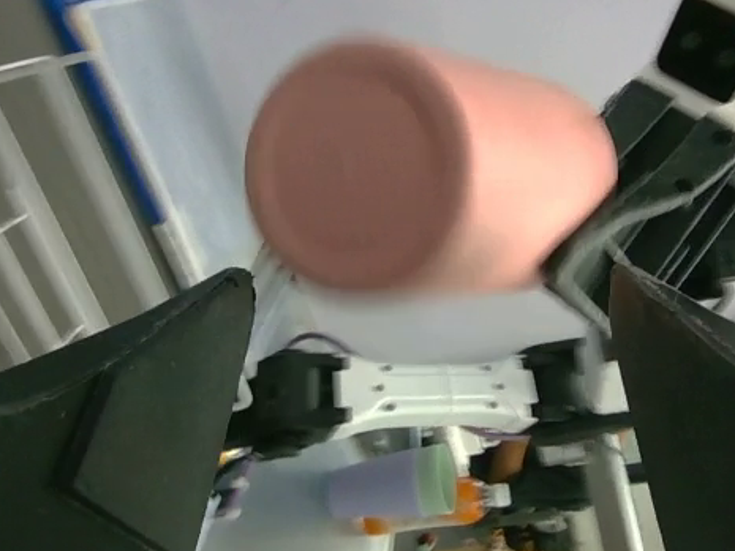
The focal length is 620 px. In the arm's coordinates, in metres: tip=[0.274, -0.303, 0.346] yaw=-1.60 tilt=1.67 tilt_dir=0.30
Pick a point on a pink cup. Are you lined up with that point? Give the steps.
Pink cup: at (410, 168)
Where the gripper would land if lowered vertically: (427, 279)
Offset right in the image: about -0.028 m
Offset up in the image: about 0.003 m
Image right, in the arm's axes = (cos(yaw), sin(yaw)) = (cos(-1.60), sin(-1.60)) = (-0.029, -1.000)
Image up, in the arm's axes = (-sin(yaw), cos(yaw)) = (1.000, -0.029)
Move = offset right * image right + offset up * image up = -0.028 * (-0.029, -1.000) + 0.003 * (1.000, -0.029) = (0.004, 0.028) m
Goal = tip + move = (0.274, -0.303) + (0.004, 0.028) = (0.278, -0.275) m
Length of the move = sqrt(0.004^2 + 0.028^2) = 0.028 m
Lined up (within 0.02 m)? 0.028 >= 0.02, so no
